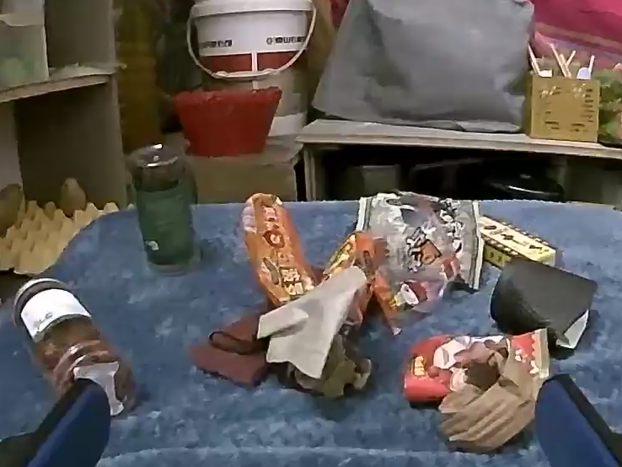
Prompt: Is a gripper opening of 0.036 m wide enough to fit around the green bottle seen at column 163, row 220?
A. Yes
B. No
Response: B.

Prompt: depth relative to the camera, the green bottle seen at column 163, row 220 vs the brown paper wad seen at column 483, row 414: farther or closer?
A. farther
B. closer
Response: A.

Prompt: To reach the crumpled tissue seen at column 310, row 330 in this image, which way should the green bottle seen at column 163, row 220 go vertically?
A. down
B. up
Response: A.

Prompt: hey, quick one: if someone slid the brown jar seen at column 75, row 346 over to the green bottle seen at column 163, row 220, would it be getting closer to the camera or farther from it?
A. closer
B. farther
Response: B.

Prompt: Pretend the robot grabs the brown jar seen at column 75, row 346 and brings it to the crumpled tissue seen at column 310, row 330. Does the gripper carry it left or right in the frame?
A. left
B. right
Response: B.

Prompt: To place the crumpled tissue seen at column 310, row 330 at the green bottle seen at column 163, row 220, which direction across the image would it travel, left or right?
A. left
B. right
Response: A.

